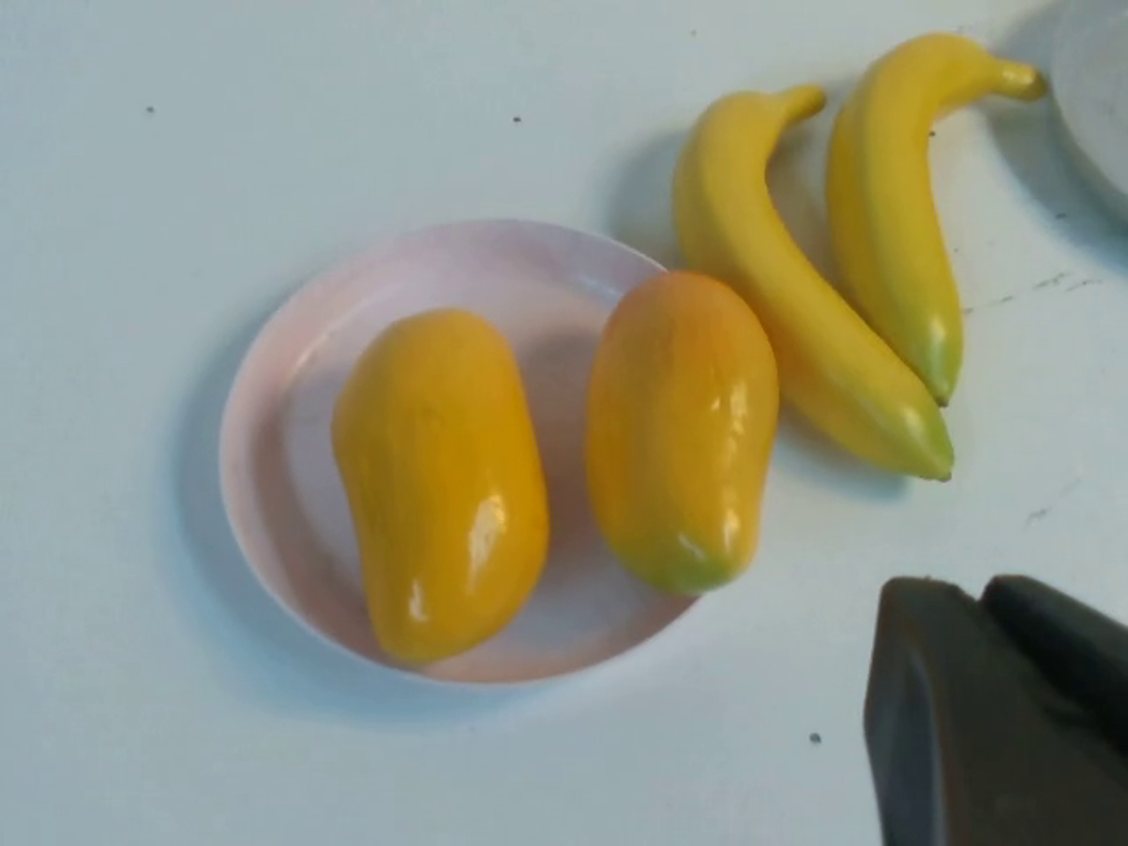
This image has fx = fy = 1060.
Operator: To tow the banana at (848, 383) over to the fruit at (436, 453), which way should the robot drag it, left or right?
Robot: Left
Operator: Sweeping your eyes across this photo in one direction, from which side, right or left, should you start so that the banana is seen before the fruit at (436, 453)?
Robot: Right
